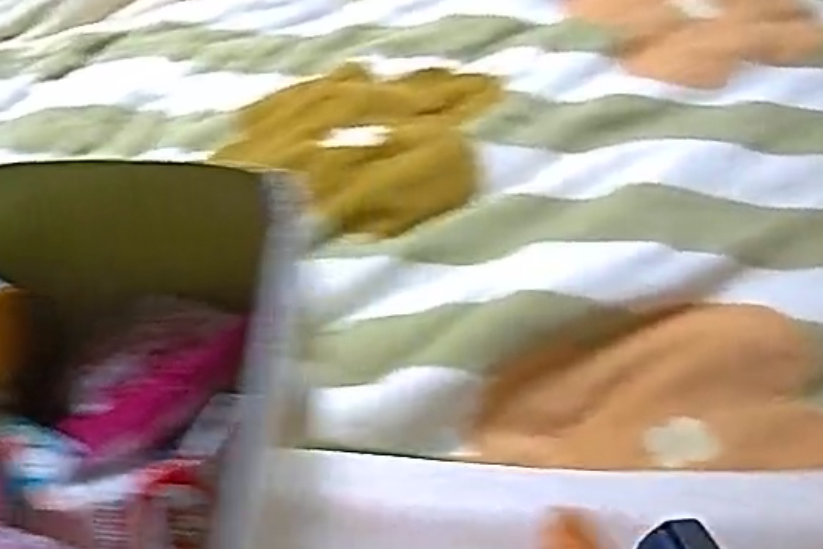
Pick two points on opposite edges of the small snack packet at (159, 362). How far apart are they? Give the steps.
Physical size ≈ 7.7 cm
Edge pixels: (77, 442), (215, 309)
Size in the image = √((215 - 77)² + (442 - 309)²) = 192 px
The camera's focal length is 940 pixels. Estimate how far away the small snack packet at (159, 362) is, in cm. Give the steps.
Distance from the camera = focal length · physical size / size in the image = 940 · 7.7 / 192 = 37.7 cm
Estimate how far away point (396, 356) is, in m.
0.647
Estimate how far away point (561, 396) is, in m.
0.632
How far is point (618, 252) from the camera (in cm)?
68.2
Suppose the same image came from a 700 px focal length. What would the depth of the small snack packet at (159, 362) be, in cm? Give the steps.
Distance from the camera = focal length · physical size / size in the image = 700 · 7.7 / 192 = 28.1 cm
